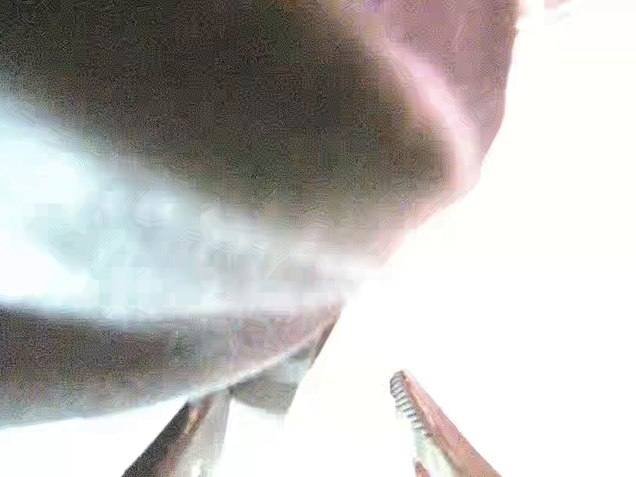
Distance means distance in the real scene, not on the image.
> Tell me how far it is between the spot at x=550, y=160 and the spot at x=598, y=107.
roughly 1.8 centimetres
> Would you say the spot at x=499, y=236 sits under 7 centimetres away from the camera? Yes or no?
No.
> Give the depth of the spot at x=137, y=453 relative to the camera.
16.5 centimetres.
> Which is nearer in depth, the spot at x=598, y=107 or the spot at x=394, y=439?
The spot at x=598, y=107, it seems.
> How long would a straight line from the spot at x=499, y=236 to the spot at x=527, y=220 be?
It's about 0.9 centimetres.
